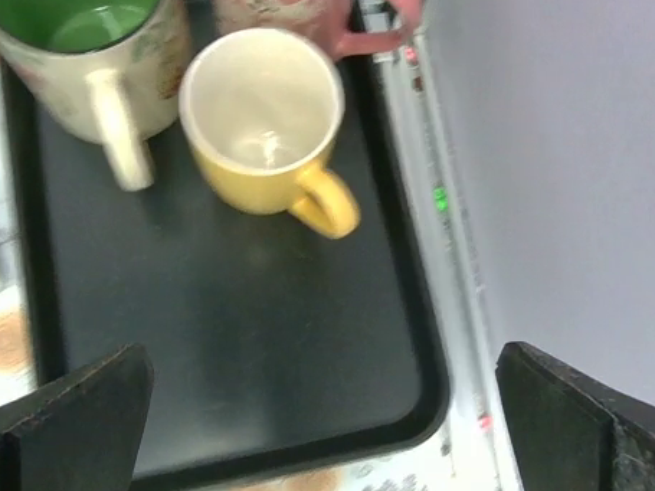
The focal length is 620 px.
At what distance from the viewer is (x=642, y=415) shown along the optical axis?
0.094 metres

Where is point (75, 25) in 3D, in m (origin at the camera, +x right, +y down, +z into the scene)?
(-0.166, -0.145, 0.416)

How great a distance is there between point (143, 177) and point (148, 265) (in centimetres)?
7.4

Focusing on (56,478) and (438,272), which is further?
(438,272)

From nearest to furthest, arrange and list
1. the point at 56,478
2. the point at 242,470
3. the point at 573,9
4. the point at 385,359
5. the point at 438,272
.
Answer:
the point at 56,478 < the point at 573,9 < the point at 242,470 < the point at 385,359 < the point at 438,272

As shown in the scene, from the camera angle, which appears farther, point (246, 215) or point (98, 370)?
point (246, 215)

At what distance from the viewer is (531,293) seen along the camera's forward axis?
399 millimetres

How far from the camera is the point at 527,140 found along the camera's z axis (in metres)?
0.376

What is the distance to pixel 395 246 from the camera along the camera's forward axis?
409mm

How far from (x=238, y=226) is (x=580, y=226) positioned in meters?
0.208

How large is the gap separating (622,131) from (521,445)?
209mm

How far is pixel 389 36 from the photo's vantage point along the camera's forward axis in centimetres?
37.8

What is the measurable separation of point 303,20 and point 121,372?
0.272 meters

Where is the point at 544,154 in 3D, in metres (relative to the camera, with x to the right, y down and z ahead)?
(0.124, -0.052, 0.359)

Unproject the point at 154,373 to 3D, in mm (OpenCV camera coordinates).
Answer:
(-107, 79, 380)

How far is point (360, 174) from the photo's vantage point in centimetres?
42.5

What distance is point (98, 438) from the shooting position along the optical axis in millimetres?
114

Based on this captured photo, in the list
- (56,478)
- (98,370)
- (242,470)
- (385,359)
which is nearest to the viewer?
(56,478)

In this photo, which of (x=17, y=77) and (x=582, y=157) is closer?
(x=582, y=157)

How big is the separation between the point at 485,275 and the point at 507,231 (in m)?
0.051

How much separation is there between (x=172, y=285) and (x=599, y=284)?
0.252 meters

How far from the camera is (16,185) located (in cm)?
37.8

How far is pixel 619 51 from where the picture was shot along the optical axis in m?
0.285
